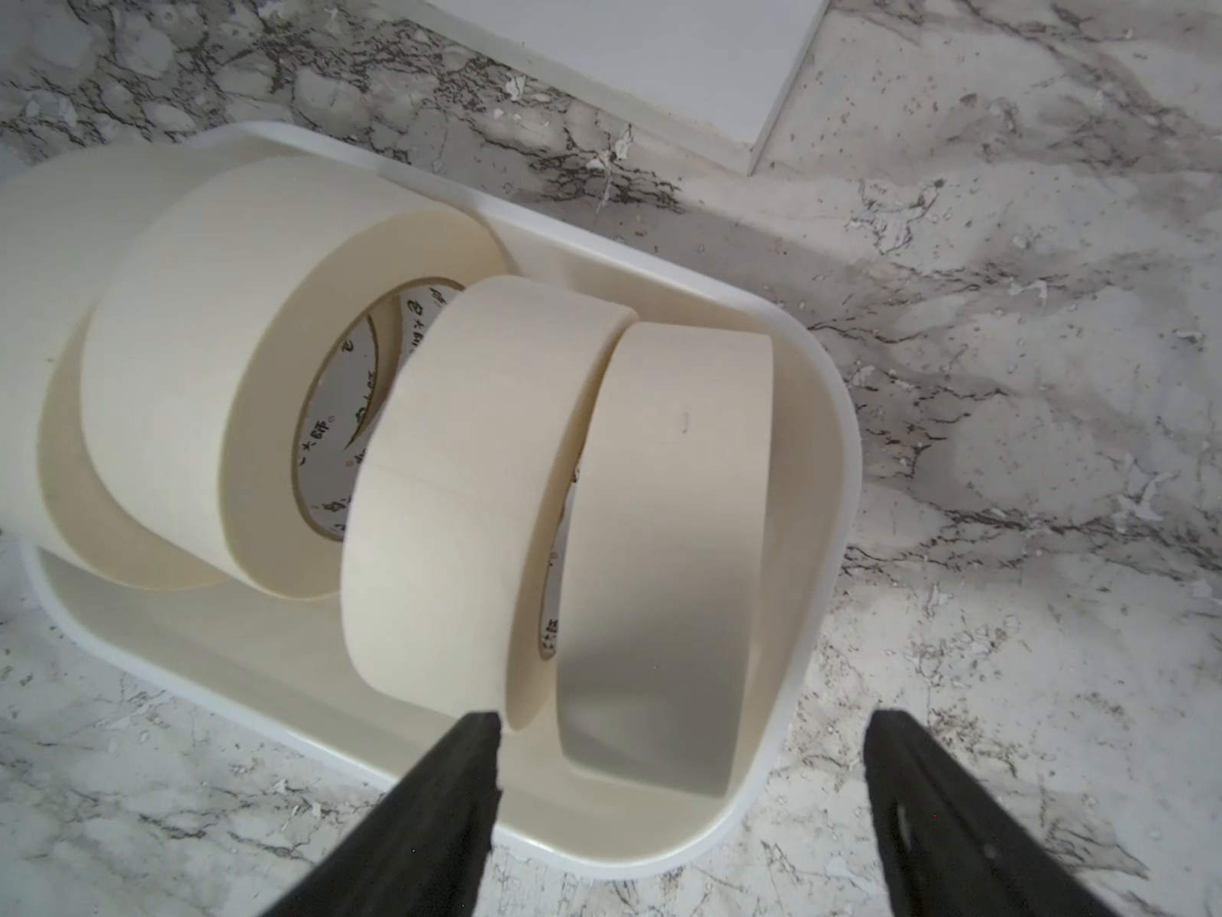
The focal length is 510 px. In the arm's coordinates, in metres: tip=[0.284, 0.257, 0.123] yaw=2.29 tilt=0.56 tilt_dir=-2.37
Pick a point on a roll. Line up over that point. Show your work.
Roll: pixel (659, 581)
Going straight down, the gripper lands at: (695, 730)
Gap right in the picture ≈ -0.007 m
Gap up in the picture ≈ 0.029 m
Picture right, in the arm's axes = (cos(yaw), sin(yaw)) = (cos(2.29), sin(2.29)) = (-0.659, 0.752)
Picture up, in the arm's axes = (-sin(yaw), cos(yaw)) = (-0.752, -0.659)
Move = gap right × picture right + gap up × picture up = -0.007 × (-0.659, 0.752) + 0.029 × (-0.752, -0.659) = (-0.017, -0.024) m
Goal = tip + move = (0.284, 0.257) + (-0.017, -0.024) = (0.267, 0.233) m
Distance to move = √((-0.017)² + (-0.024)²) = 0.029 m
Lined up before the move (within 0.02 m)? 0.029 ≥ 0.02, so no
